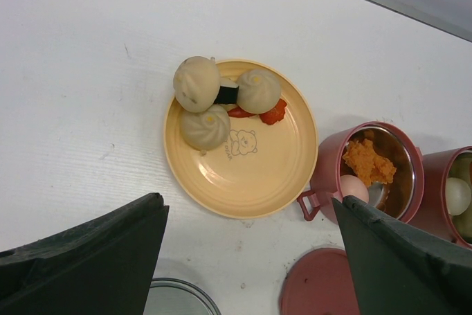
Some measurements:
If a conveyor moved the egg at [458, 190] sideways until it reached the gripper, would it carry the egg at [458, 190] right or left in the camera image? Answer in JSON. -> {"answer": "left"}
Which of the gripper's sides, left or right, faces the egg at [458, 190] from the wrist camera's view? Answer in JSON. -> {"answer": "right"}
